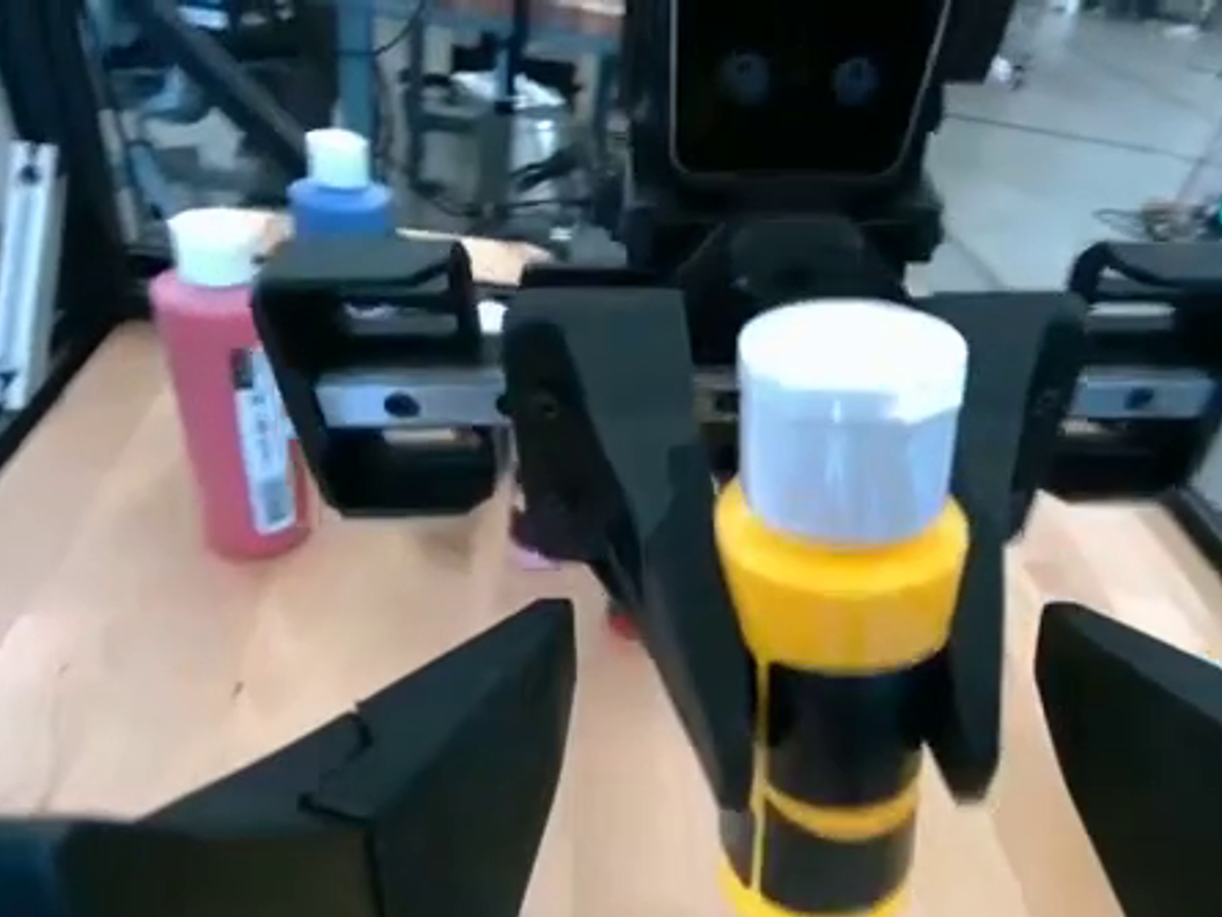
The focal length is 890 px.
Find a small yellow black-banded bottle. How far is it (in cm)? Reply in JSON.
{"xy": [841, 525], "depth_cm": 10.1}
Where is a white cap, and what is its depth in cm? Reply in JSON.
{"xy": [849, 361], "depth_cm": 10.0}
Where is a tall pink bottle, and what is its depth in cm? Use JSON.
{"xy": [245, 457], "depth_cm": 39.9}
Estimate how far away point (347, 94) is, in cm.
163.0
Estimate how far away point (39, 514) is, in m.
0.43
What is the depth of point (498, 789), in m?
0.08
